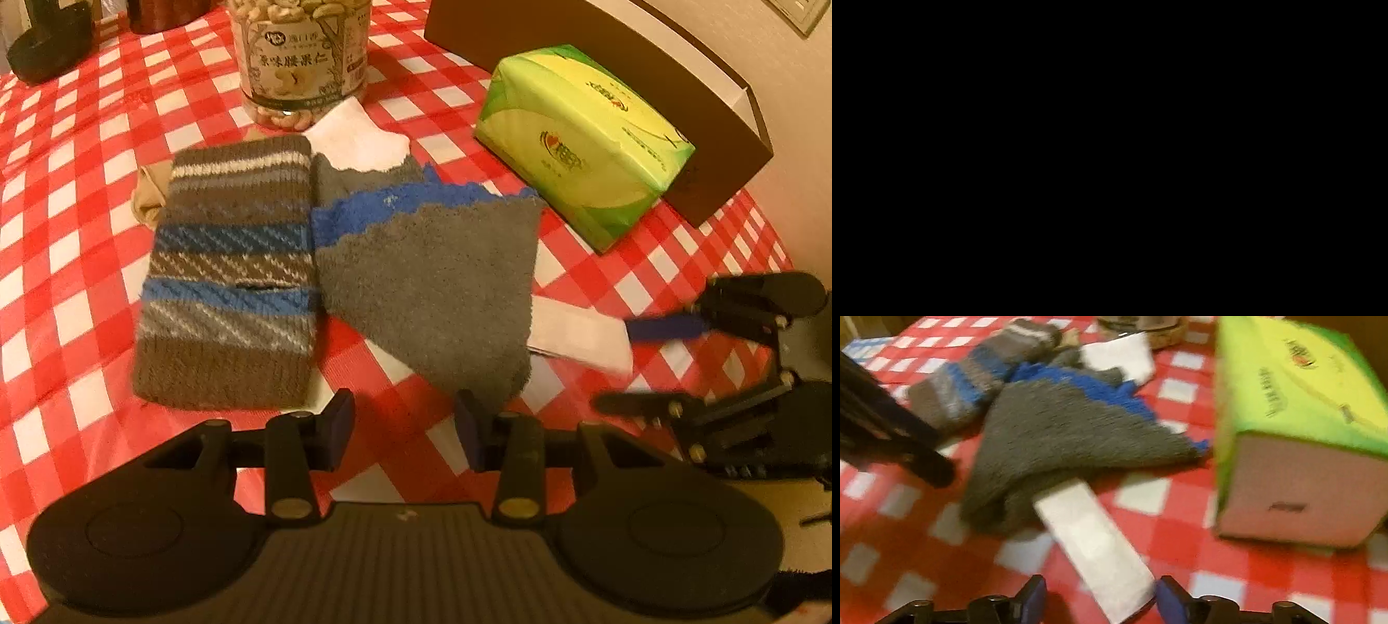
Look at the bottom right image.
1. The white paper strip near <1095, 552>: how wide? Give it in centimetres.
approximately 3 cm
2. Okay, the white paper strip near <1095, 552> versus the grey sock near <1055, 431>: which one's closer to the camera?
the white paper strip
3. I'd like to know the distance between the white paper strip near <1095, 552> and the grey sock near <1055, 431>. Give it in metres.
approximately 0.08 m
